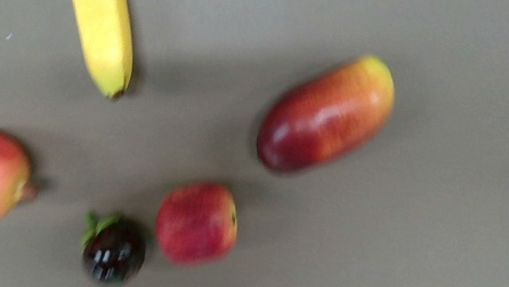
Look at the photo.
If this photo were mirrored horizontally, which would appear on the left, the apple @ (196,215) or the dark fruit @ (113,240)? The apple.
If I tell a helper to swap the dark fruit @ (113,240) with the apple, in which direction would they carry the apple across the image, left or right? Left.
